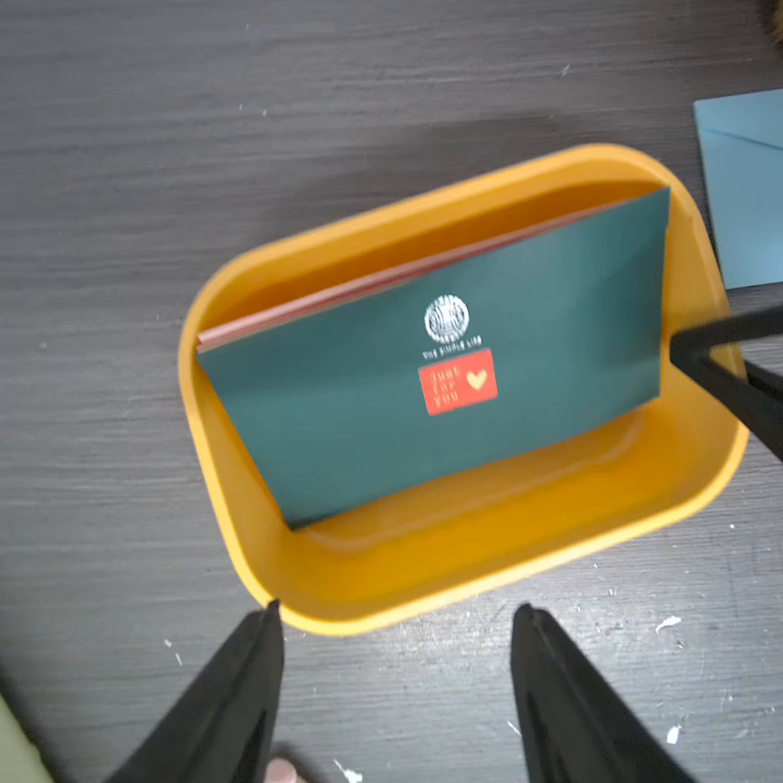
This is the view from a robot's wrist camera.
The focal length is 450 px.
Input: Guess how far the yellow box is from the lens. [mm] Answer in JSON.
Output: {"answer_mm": 231}
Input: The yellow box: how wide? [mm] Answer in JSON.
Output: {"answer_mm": 159}
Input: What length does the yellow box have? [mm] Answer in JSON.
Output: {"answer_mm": 231}
